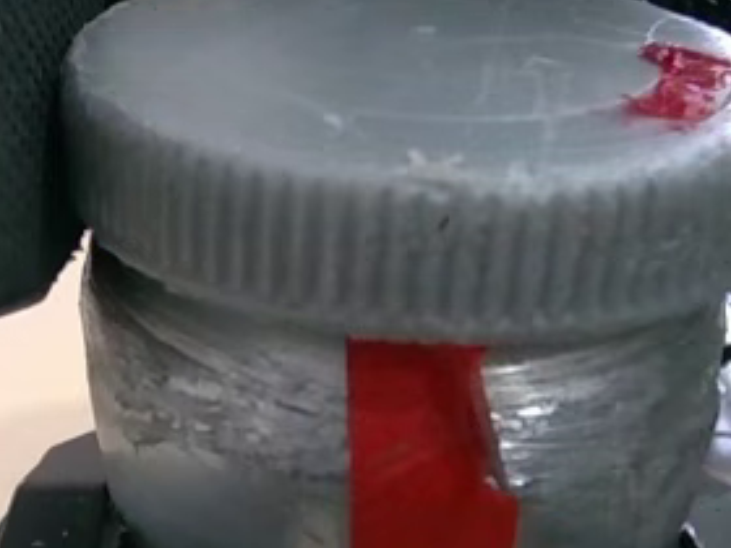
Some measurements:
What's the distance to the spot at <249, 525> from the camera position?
approximately 2.4 in
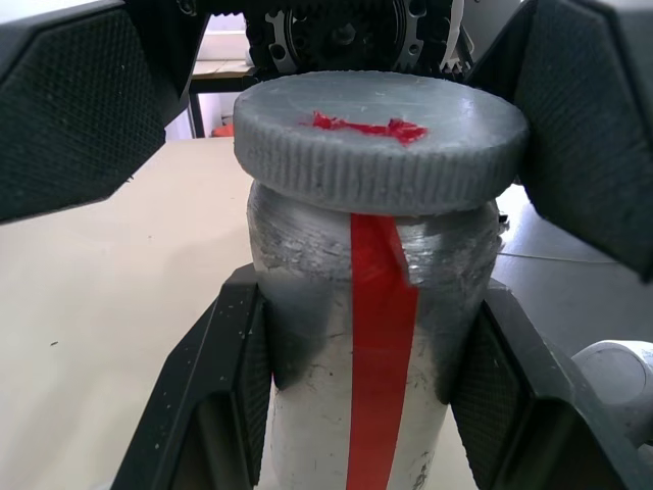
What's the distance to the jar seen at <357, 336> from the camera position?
approximately 2.5 in
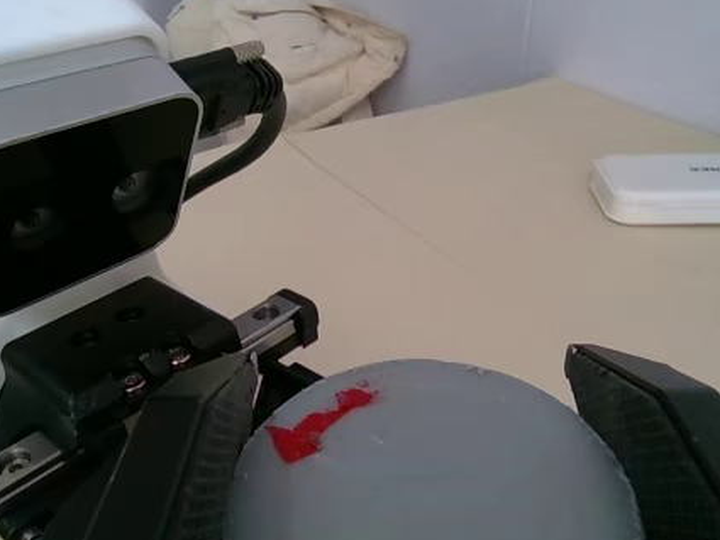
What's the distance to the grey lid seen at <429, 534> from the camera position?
approximately 2.8 in
